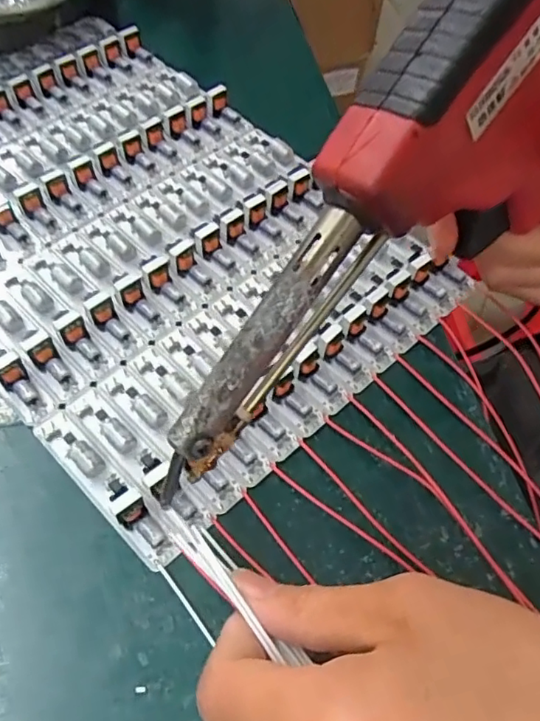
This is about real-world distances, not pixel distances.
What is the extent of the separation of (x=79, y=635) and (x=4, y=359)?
0.106 meters

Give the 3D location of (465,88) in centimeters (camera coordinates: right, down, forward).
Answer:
(4.9, -6.9, 15.3)

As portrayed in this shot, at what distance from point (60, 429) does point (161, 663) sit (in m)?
0.093

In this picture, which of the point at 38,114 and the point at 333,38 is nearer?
the point at 38,114

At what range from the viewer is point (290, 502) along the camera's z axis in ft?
0.670

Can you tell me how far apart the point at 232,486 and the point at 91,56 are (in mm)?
270

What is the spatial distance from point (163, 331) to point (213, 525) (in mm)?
89

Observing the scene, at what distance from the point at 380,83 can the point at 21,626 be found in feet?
0.643

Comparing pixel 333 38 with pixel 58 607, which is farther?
pixel 333 38

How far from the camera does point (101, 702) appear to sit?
164mm

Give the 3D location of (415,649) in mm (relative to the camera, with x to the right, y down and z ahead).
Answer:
(34, 67, 126)

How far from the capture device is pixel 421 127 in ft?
0.498

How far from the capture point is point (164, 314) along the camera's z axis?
247 millimetres

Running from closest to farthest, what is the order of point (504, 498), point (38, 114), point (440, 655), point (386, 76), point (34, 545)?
point (440, 655) < point (386, 76) < point (34, 545) < point (504, 498) < point (38, 114)

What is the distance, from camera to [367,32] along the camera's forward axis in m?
1.074

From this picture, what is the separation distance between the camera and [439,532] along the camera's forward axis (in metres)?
0.202

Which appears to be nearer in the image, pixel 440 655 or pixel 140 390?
pixel 440 655

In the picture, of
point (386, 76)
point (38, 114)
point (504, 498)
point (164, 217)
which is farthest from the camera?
point (38, 114)

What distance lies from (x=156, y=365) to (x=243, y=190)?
113 mm

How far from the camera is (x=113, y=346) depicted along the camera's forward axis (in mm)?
234

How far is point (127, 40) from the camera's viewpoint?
1.135 ft

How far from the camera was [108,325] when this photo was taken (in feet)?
0.775

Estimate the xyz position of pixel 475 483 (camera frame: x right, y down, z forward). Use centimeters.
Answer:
(7.8, 4.8, 21.4)
